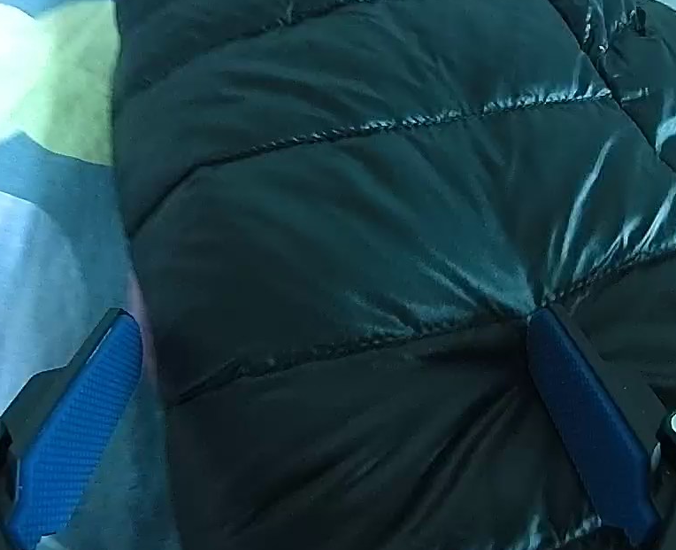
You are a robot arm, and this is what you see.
**Question:** which is deeper point [9, 275] or point [285, 301]
**Answer:** point [9, 275]

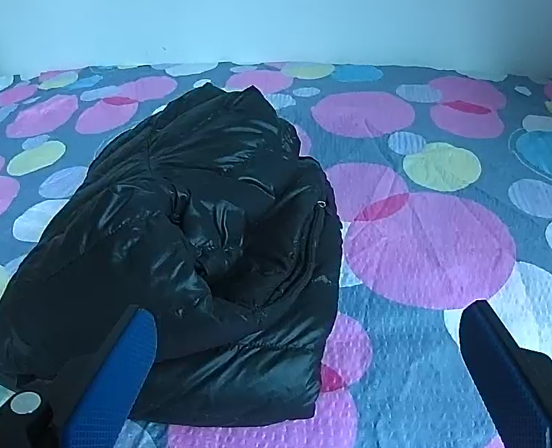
**Question:** which is deeper point [399, 141] or point [368, 89]
**Answer:** point [368, 89]

